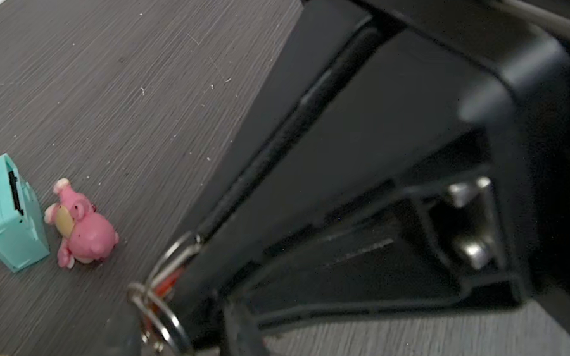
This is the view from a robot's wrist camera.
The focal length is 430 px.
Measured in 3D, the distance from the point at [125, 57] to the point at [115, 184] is 16.8 centimetres.
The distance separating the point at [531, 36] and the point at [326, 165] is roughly 3.5 centimetres.
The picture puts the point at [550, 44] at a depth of 7.0 centimetres.
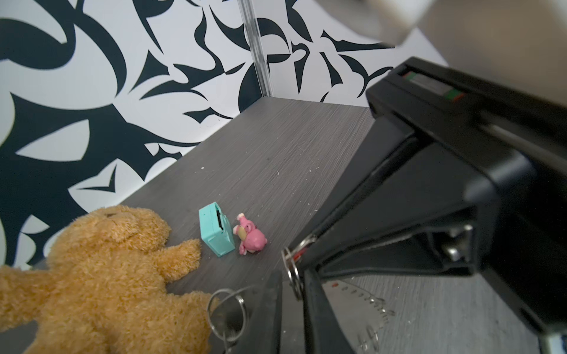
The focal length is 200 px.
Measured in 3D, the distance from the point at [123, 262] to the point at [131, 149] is 34.5 centimetres.
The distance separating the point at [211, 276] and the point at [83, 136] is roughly 41.8 centimetres.
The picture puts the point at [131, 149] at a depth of 50.7 centimetres.
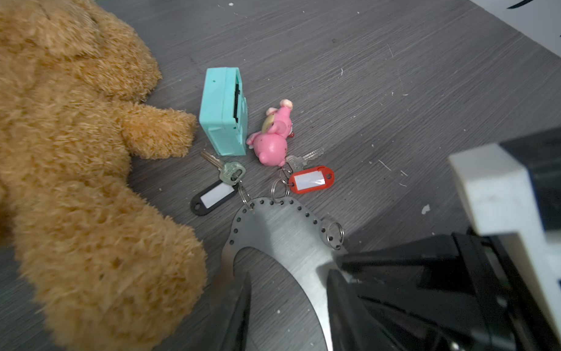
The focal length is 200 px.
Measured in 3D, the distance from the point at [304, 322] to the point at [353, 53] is 31.7 centimetres.
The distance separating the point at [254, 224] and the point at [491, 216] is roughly 16.1 centimetres.
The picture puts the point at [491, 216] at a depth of 8.5 centimetres.
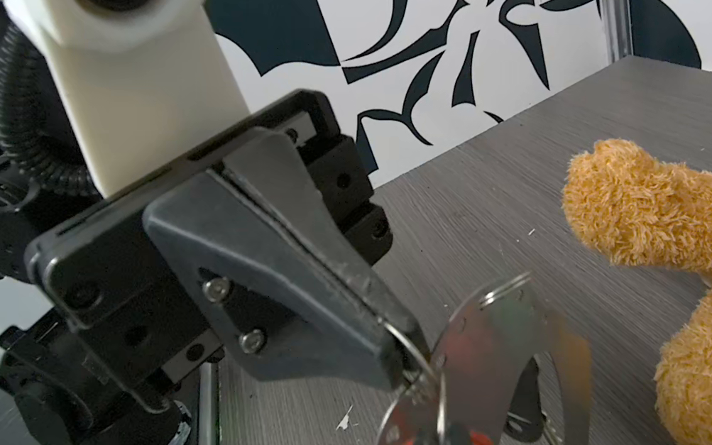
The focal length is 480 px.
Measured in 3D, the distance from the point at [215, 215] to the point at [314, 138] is 6.1 centimetres.
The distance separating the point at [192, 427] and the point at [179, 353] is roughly 32.2 centimetres.
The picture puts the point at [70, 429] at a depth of 37.5 centimetres.
